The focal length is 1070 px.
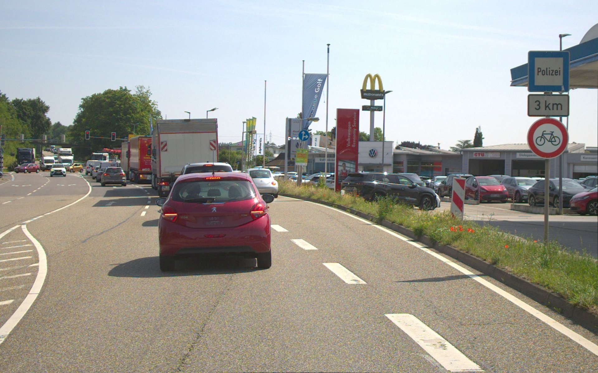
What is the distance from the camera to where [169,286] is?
1404cm

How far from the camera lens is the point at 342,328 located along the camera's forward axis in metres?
10.0

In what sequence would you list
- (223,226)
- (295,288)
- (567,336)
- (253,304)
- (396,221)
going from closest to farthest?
(567,336) < (253,304) < (295,288) < (223,226) < (396,221)

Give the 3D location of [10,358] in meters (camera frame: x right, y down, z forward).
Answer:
(-2.34, 1.44, 8.73)

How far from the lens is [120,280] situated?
48.8 ft

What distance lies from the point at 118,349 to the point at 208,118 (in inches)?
1485

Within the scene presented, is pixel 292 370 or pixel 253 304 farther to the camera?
pixel 253 304

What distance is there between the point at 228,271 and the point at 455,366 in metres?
8.02

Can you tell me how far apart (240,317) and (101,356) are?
224cm

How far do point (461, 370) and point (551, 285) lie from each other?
4.39 metres

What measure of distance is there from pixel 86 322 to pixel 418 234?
1316cm

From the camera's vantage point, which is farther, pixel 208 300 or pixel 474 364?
pixel 208 300

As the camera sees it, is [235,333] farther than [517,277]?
No

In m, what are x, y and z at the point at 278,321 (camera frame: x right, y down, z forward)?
(-0.19, 1.36, 10.49)

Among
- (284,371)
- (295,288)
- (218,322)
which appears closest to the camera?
(284,371)

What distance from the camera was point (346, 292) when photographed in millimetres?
12898

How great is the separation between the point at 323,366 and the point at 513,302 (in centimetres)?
408

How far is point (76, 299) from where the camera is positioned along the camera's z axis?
12831mm

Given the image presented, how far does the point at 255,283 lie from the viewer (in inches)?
557

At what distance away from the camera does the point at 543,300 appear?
11.8 metres

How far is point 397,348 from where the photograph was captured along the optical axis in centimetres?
891

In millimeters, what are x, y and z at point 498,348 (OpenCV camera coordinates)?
(1689, 1383, 8960)

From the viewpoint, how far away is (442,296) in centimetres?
1236
